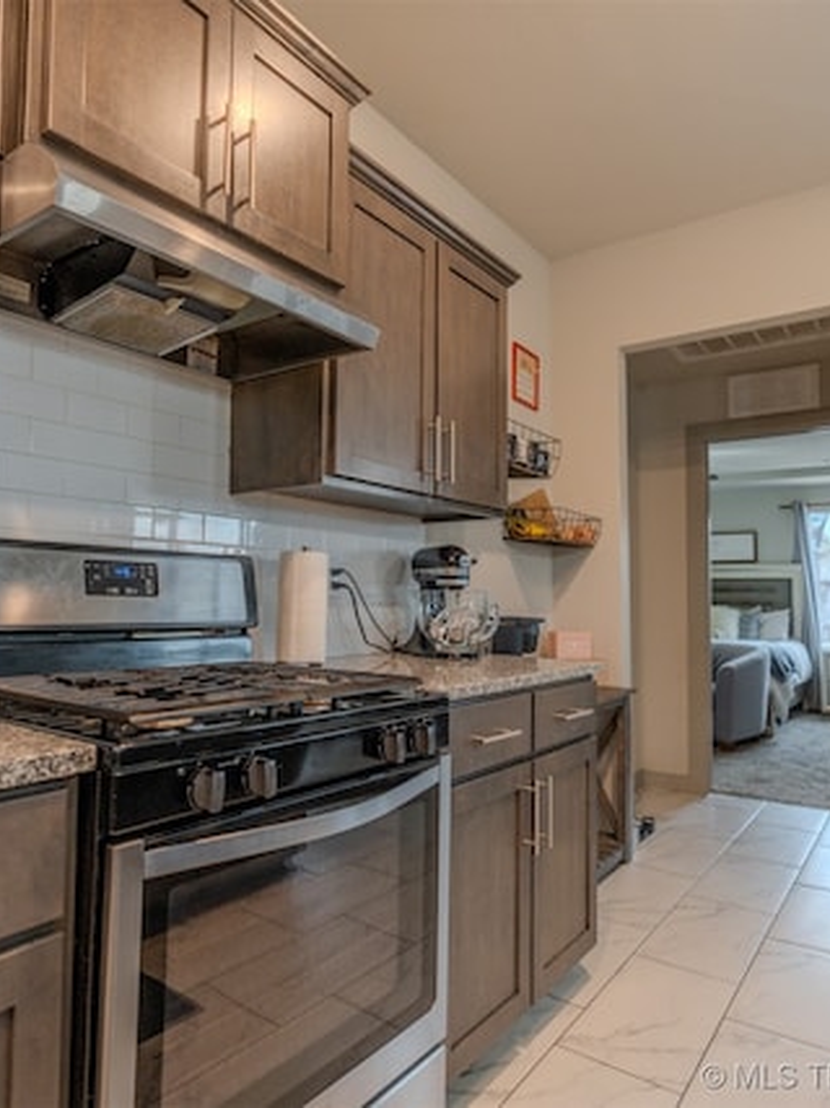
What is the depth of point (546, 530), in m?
3.09
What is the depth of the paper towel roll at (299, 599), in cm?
196.2
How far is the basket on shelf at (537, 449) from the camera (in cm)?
299.6
